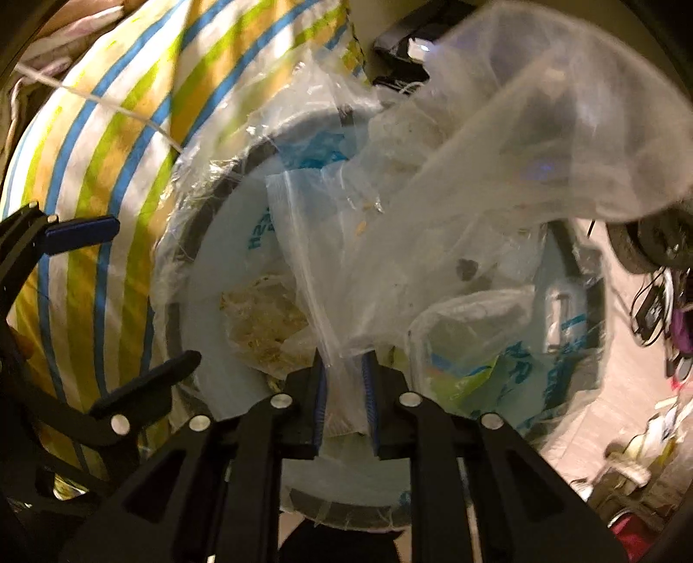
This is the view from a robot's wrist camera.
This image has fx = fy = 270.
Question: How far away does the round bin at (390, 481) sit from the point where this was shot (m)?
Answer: ~0.110 meters.

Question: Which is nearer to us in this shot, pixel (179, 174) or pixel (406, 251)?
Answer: Pixel (406, 251).

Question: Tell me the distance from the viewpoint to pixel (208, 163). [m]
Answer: ~0.147 meters.

